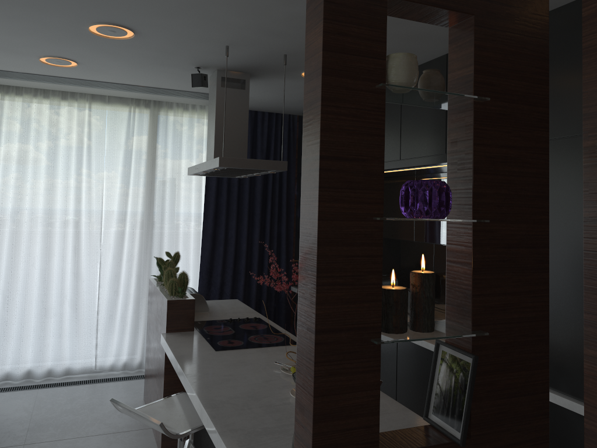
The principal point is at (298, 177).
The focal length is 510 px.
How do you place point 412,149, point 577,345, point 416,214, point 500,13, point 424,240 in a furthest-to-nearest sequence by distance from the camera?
point 424,240
point 412,149
point 577,345
point 500,13
point 416,214

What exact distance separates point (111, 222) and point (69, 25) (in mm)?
2336

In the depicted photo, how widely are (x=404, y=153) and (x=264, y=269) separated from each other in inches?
90.1

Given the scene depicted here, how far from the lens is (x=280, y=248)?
539 cm

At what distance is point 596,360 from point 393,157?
1953 millimetres

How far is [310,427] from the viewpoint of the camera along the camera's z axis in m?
1.18

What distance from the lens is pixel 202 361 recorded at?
266 centimetres

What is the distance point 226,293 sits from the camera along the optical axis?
16.8ft

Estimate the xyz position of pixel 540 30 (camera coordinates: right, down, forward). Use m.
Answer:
(0.70, -0.43, 1.49)

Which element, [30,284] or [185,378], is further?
[30,284]

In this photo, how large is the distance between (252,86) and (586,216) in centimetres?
278

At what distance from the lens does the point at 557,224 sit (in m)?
2.39

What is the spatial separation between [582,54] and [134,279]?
411 centimetres

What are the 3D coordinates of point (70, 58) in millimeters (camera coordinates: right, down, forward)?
(-1574, -825, 3561)

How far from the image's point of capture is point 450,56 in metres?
1.48

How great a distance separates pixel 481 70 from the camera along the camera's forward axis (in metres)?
1.40

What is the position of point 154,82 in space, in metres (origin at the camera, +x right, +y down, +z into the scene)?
(-1.17, -0.78, 4.19)

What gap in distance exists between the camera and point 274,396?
2.19m

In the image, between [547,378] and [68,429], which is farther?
[68,429]

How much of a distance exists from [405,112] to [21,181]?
10.9 feet

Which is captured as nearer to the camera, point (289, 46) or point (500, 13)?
point (500, 13)

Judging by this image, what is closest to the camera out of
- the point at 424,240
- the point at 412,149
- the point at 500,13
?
the point at 500,13

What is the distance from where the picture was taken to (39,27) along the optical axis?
2.94 metres
